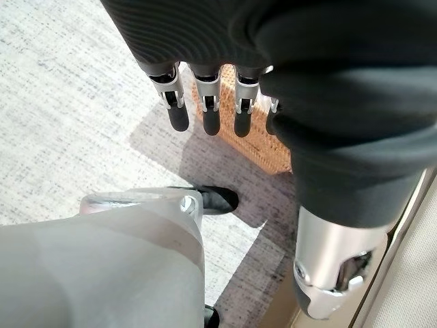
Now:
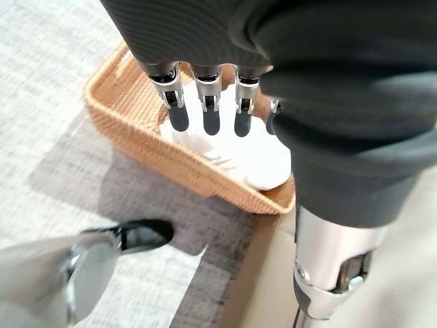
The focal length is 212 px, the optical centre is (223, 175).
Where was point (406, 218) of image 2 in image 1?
out of view
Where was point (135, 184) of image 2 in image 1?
[210, 154]
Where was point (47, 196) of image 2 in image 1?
[142, 154]
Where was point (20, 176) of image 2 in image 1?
[123, 134]
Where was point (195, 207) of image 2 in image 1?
[260, 183]
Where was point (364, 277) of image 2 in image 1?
on the gripper
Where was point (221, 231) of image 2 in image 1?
[281, 210]
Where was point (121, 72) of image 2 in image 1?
hidden
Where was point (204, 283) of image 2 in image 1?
[260, 255]
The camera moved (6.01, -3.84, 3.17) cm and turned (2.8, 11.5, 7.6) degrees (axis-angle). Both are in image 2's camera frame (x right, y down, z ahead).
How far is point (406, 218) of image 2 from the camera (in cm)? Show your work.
In image 1: out of view, so can't triangulate
Estimated depth ≈ 32.8 cm
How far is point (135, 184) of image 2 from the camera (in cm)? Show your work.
In image 1: (210, 154)
Lens distortion: small
Corrected for the turn = (210, 154) rotated by (-2.8, -11.5, -7.6) degrees = (164, 169)
Parallax in x = 164 − 135 = 29 px
Pixels from centre = 164 − 223 = -59 px
Depth = (focal length × move right − pixels from centre × move ahead) / parallax = (212 × 6.01 − (-59) × 3.17) / 29 = (1274.12 − (-187.03)) / 29 = 1461.15 / 29 = 50.4 cm
